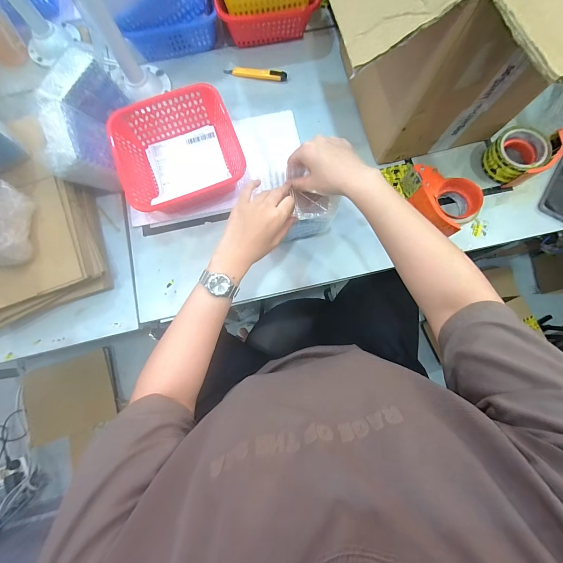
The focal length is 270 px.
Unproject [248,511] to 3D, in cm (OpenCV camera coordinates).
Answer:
(-2.1, 14.7, 17.5)

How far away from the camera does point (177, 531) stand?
177mm

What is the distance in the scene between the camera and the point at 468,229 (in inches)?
21.55

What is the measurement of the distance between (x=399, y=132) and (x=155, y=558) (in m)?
0.60

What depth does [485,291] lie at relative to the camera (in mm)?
301

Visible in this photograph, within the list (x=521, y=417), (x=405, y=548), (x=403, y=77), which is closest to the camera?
(x=405, y=548)

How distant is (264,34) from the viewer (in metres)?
0.62

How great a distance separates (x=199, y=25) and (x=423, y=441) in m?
0.82

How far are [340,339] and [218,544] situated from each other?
0.43m

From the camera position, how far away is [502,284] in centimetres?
121.5

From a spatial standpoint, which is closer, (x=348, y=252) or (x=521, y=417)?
(x=521, y=417)

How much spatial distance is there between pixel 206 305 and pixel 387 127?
1.482 ft

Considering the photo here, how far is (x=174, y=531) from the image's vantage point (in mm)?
178

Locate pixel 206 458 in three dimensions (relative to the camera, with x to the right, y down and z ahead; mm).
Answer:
(-63, 149, 230)

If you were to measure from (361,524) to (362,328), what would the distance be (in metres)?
0.41

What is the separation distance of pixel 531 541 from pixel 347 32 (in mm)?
510

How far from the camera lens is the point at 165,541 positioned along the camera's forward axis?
6.85 inches

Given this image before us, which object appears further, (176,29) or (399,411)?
(176,29)

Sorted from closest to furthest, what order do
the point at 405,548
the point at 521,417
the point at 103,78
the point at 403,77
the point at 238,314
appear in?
the point at 405,548
the point at 521,417
the point at 403,77
the point at 103,78
the point at 238,314

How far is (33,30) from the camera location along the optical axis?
2.045ft

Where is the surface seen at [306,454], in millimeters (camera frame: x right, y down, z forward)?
(19, 129, 203)

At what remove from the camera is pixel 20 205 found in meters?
0.44
